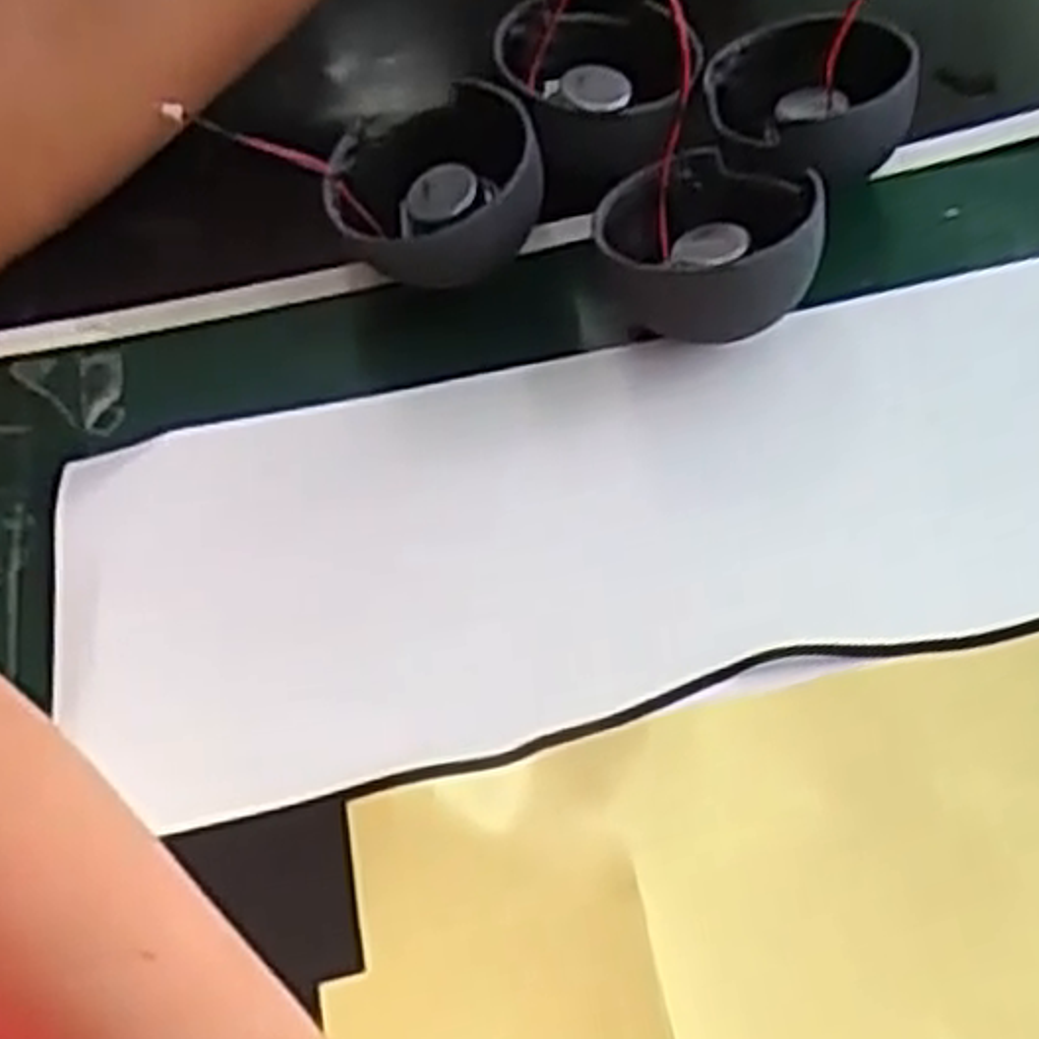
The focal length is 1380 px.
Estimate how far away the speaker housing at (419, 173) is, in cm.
39.7
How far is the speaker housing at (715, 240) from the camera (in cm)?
38.2
